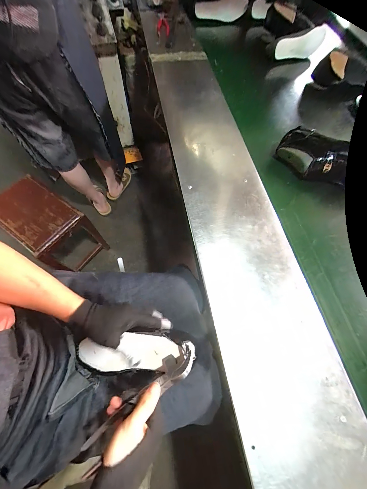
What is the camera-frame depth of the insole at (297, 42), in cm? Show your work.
Opposite edges: (274, 54), (325, 37)
Actual size across the view: about 23.7 cm
Size in pixels = sqrt((325 - 274)^2 + (54 - 37)^2) = 54 px
Focal length: about 200 px
Depth = focal length * actual size / size in pixels = 200 * 23.7 / 54 = 87.8 cm
